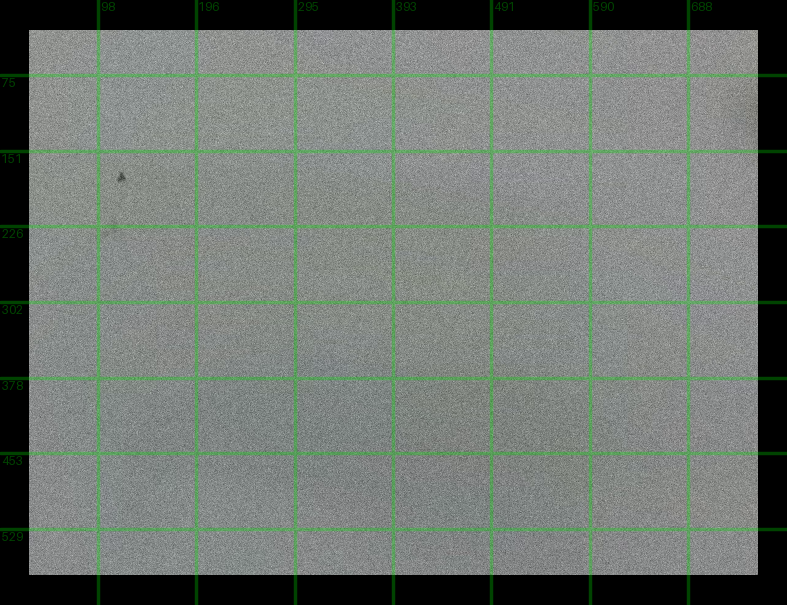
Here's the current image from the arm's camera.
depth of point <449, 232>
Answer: 553 millimetres
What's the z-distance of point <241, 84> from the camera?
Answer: 579 millimetres
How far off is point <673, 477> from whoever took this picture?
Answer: 512 millimetres
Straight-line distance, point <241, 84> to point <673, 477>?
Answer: 220 millimetres
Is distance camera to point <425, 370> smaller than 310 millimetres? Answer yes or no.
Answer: no
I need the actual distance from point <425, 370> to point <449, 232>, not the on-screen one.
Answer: 57 millimetres
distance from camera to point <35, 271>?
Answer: 539 millimetres
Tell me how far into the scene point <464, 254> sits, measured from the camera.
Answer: 549 millimetres
